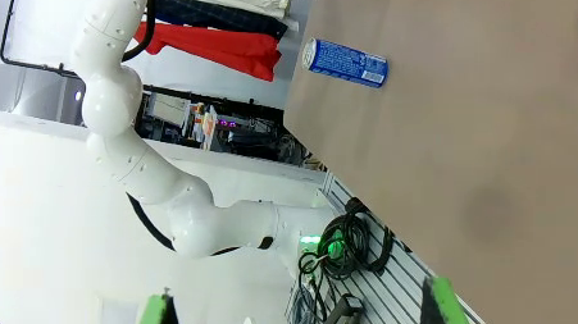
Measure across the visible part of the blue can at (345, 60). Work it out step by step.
Actual size ≈ 5.1 cm
Opposite edges: (341, 78), (349, 47)
Size in the image = √((349 − 341)² + (78 − 47)²) = 32 px
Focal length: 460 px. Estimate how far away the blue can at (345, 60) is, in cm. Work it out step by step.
Distance from the camera = focal length × actual size ÷ size in the image = 460 × 5.1 ÷ 32 = 73.3 cm
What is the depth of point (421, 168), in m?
0.607
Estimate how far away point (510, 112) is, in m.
0.465
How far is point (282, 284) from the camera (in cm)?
241.3
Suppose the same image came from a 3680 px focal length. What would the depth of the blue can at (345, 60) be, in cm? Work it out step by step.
Distance from the camera = focal length × actual size ÷ size in the image = 3680 × 5.1 ÷ 32 = 586.5 cm
